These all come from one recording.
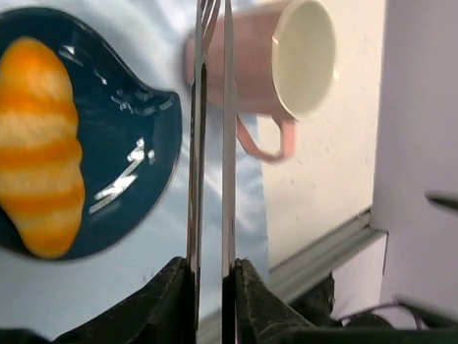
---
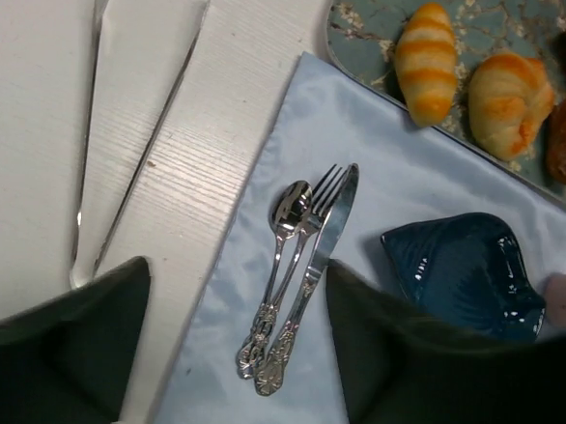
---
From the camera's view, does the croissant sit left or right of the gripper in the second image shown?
right
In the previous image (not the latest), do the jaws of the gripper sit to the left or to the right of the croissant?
right
